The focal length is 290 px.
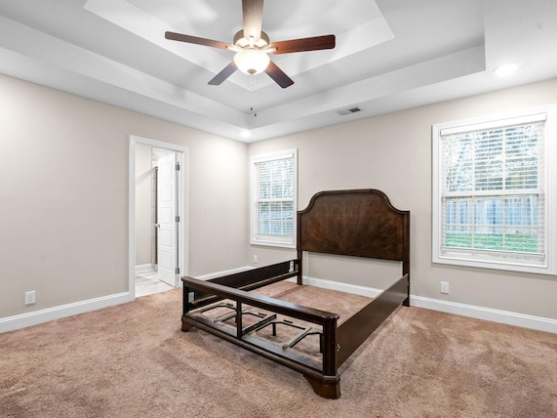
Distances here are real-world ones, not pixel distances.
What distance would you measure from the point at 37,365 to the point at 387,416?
2.45m

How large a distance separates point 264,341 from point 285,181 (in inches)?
119

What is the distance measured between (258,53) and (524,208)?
117 inches

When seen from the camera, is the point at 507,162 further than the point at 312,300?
No

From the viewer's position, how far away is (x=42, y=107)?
9.55ft

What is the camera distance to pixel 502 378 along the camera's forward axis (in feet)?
6.87

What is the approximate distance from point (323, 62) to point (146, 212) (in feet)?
13.7

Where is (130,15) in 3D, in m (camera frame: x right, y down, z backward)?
(-1.27, -1.66, -2.45)

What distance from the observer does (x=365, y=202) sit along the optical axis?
12.8ft

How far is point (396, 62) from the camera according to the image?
306 cm

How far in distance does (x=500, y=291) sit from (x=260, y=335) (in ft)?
8.23

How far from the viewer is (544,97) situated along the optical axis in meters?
2.93

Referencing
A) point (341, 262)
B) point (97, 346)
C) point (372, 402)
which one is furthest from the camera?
point (341, 262)

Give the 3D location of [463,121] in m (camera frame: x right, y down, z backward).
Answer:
(2.04, -0.96, -3.31)

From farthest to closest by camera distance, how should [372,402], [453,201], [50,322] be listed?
[453,201]
[50,322]
[372,402]

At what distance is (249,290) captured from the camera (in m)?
3.35

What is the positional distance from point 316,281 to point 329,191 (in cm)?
136

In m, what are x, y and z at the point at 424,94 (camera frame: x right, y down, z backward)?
(1.59, -1.25, -3.25)

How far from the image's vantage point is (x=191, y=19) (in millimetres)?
2585

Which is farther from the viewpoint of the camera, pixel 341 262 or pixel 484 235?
pixel 341 262

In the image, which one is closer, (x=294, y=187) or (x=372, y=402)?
(x=372, y=402)

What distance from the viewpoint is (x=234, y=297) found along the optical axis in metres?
2.34

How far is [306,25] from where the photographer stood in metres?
2.70
